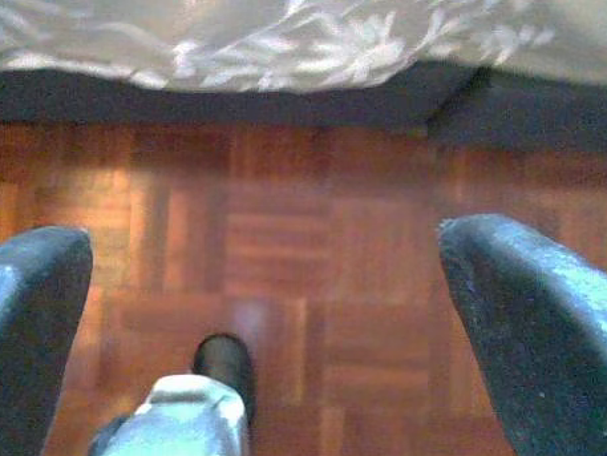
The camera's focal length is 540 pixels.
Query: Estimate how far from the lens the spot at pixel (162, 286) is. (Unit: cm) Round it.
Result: Depth: 68cm.
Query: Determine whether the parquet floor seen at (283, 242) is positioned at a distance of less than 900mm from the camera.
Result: yes
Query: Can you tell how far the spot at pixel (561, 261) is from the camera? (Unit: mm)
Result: Depth: 76mm.
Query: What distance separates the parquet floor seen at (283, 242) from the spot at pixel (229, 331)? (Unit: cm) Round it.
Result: Estimated: 13cm.
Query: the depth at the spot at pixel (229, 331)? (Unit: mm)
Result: 690mm.
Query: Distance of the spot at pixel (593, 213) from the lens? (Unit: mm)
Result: 750mm, roughly.
